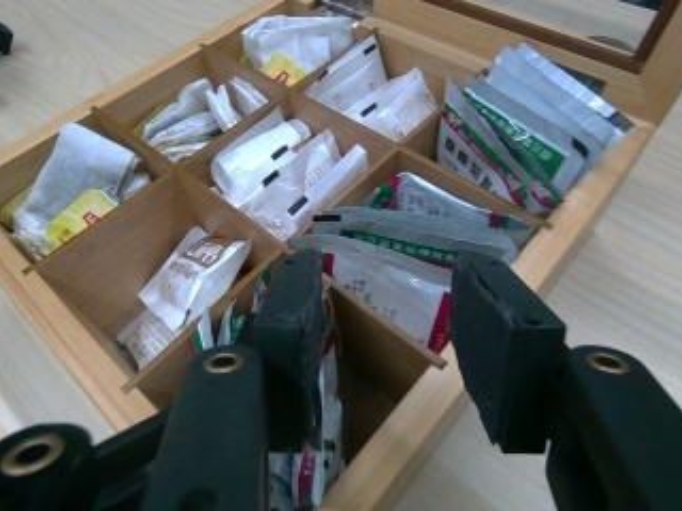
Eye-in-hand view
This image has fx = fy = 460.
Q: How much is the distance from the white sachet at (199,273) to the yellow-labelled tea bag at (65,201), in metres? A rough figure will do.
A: 0.08
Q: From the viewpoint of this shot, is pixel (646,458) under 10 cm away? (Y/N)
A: Y
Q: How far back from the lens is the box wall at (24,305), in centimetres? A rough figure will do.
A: 17
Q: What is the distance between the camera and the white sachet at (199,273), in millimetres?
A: 190
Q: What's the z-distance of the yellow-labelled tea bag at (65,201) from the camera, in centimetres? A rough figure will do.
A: 21
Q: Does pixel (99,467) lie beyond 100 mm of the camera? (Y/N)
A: N
